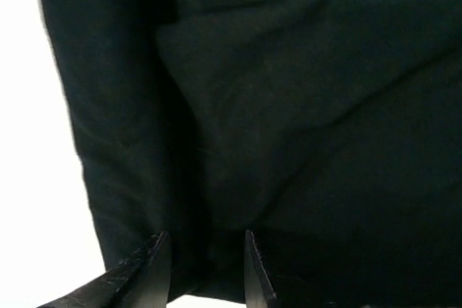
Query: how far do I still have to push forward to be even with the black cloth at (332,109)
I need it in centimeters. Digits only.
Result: 1.5
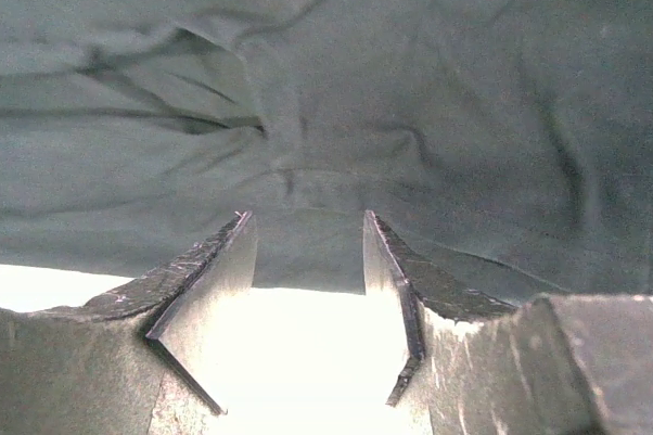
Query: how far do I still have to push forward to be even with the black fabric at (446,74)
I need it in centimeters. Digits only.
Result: 7.4
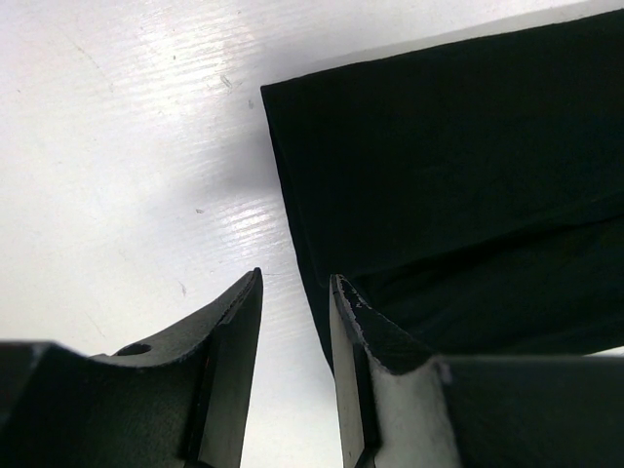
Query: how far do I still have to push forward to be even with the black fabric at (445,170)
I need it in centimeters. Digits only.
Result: 7.5
